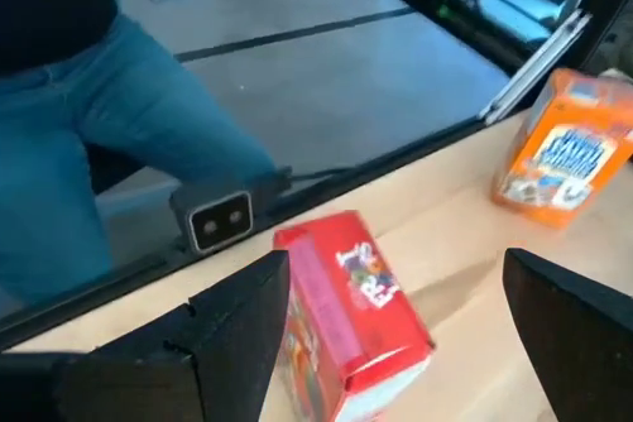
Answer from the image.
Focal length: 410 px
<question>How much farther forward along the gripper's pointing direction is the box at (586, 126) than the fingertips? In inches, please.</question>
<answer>approximately 8.2 inches</answer>
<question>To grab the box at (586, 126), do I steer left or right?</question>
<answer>right</answer>
